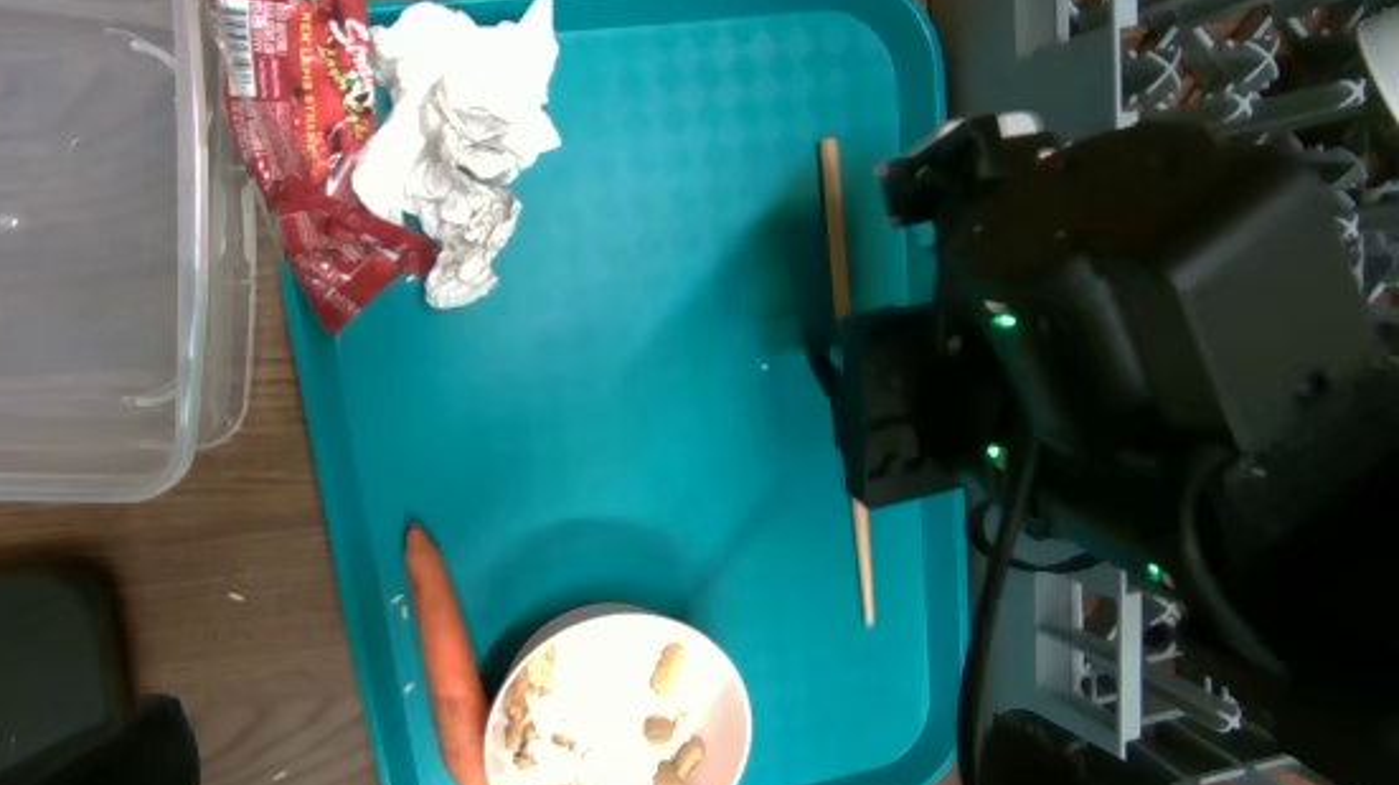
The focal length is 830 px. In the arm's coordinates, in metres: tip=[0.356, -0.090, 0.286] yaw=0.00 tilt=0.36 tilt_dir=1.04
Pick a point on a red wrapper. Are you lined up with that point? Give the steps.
Red wrapper: at (295, 39)
Where the gripper would land: (469, 431)
Offset right in the image ≈ -0.064 m
Offset up in the image ≈ 0.154 m
Image right, in the arm's axes = (cos(yaw), sin(yaw)) = (cos(0.00), sin(0.00)) = (1.000, 0.000)
Image up, in the arm's axes = (-sin(yaw), cos(yaw)) = (0.000, 1.000)
Move = offset right · image right + offset up · image up = -0.064 · (1.000, 0.000) + 0.154 · (0.000, 1.000) = (-0.064, 0.154) m
Target = tip + move = (0.356, -0.090) + (-0.064, 0.154) = (0.292, 0.064) m
Distance to move = √((-0.064)² + 0.154²) = 0.167 m
Lined up (within 0.02 m)? 0.167 ≥ 0.02, so no
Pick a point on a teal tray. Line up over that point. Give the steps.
Teal tray: at (582, 420)
Where the gripper would land: (469, 431)
Offset right in the image ≈ 0.052 m
Offset up in the image ≈ 0.005 m
Image right, in the arm's axes = (cos(yaw), sin(yaw)) = (cos(0.00), sin(0.00)) = (1.000, 0.000)
Image up, in the arm's axes = (-sin(yaw), cos(yaw)) = (0.000, 1.000)
Move = offset right · image right + offset up · image up = 0.052 · (1.000, 0.000) + 0.005 · (0.000, 1.000) = (0.052, 0.005) m
Target = tip + move = (0.356, -0.090) + (0.052, 0.005) = (0.408, -0.085) m
Distance to move = √(0.052² + 0.005²) = 0.052 m
Lined up before the move (within 0.02 m)? 0.052 ≥ 0.02, so no
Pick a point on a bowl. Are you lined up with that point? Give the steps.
Bowl: at (605, 633)
Where the gripper would land: (469, 431)
Offset right in the image ≈ 0.062 m
Offset up in the image ≈ -0.095 m
Image right, in the arm's axes = (cos(yaw), sin(yaw)) = (cos(0.00), sin(0.00)) = (1.000, 0.000)
Image up, in the arm's axes = (-sin(yaw), cos(yaw)) = (0.000, 1.000)
Move = offset right · image right + offset up · image up = 0.062 · (1.000, 0.000) + (-0.095) · (0.000, 1.000) = (0.062, -0.095) m
Target = tip + move = (0.356, -0.090) + (0.062, -0.095) = (0.418, -0.185) m
Distance to move = √(0.062² + (-0.095)²) = 0.113 m
Lined up (within 0.02 m)? 0.113 ≥ 0.02, so no
